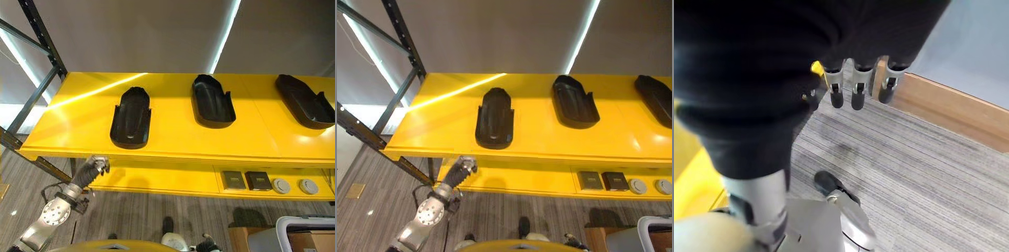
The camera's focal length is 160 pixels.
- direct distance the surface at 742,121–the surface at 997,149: 29 inches
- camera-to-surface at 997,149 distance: 21 inches
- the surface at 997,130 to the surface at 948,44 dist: 12 inches
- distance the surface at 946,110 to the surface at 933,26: 21 inches
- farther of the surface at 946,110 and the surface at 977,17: the surface at 946,110
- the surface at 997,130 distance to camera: 18 inches
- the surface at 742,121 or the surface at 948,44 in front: the surface at 742,121
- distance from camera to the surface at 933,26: 3 inches
